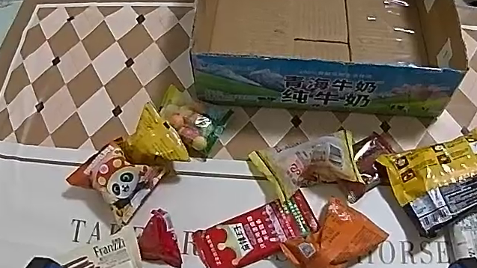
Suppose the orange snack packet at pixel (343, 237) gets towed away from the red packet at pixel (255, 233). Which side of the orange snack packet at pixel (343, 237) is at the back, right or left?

left

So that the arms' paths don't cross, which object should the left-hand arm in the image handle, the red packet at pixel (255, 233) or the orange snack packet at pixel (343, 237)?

the red packet

